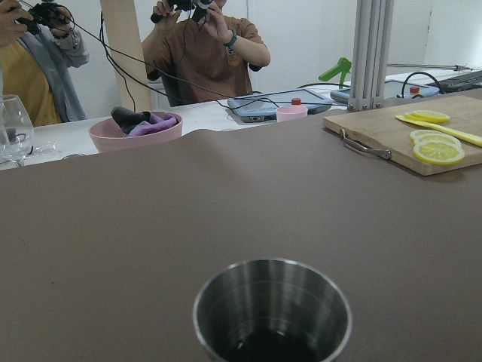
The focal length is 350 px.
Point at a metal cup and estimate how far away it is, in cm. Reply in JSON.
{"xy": [265, 309], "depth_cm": 22.6}
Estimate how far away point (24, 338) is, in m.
0.25
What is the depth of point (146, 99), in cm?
113.0
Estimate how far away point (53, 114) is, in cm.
133.7
